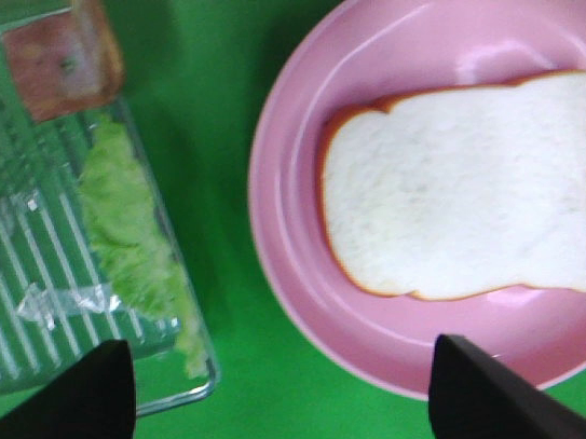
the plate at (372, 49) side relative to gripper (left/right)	right
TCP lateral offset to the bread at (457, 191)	right: 8.3 centimetres
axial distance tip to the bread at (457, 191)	13.4 centimetres
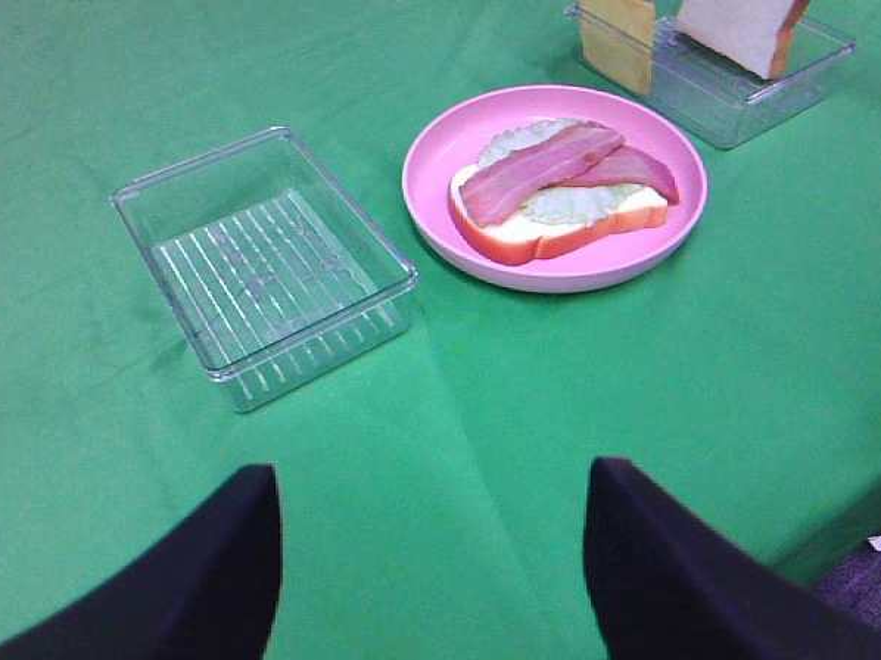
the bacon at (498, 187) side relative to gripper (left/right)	right
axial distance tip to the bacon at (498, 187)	40.4 centimetres
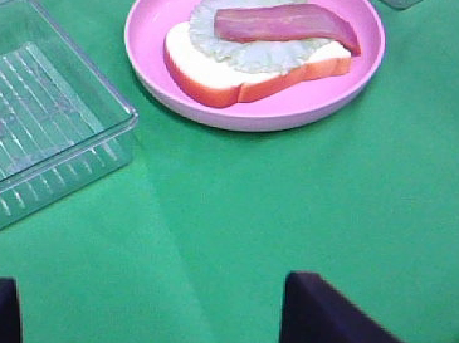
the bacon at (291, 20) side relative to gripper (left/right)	right
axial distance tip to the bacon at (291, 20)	42.0 centimetres
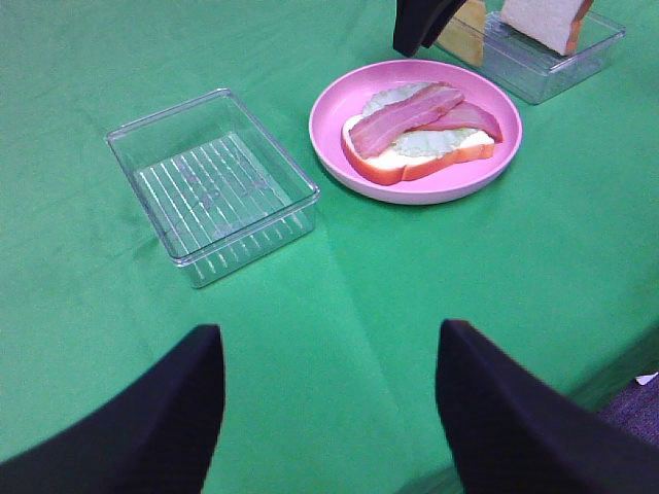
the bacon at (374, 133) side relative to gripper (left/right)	right
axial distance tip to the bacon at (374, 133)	40.2 centimetres
